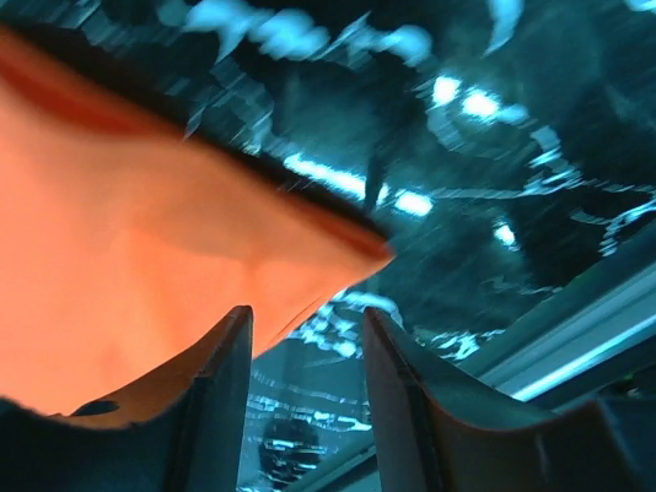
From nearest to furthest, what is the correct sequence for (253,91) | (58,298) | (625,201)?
(253,91), (625,201), (58,298)

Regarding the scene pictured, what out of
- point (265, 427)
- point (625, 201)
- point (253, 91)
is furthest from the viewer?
point (265, 427)

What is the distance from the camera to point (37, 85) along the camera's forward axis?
11.9cm

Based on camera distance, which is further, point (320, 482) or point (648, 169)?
point (320, 482)

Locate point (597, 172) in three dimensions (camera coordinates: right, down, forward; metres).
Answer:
(0.074, -0.020, 0.135)

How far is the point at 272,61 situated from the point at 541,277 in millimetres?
120

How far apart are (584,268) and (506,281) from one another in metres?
0.025

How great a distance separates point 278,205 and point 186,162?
30 mm

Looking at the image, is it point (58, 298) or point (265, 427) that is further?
point (265, 427)

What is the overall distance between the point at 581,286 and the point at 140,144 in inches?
6.72

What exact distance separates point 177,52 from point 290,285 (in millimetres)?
91

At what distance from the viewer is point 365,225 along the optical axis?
0.156m

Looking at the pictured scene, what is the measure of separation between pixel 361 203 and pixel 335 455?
263mm

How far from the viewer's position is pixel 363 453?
342 millimetres

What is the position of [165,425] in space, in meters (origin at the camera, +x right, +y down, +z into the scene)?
(-0.021, 0.023, 0.061)

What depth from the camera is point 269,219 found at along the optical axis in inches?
6.00

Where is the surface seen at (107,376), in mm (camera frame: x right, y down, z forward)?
(-119, 70, 253)

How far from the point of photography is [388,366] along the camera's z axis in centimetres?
9.8

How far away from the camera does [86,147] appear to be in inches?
5.25

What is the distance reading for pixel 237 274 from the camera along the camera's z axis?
0.177 m

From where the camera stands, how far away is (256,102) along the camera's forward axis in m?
0.123

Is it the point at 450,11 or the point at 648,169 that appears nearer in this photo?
the point at 450,11

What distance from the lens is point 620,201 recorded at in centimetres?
14.3
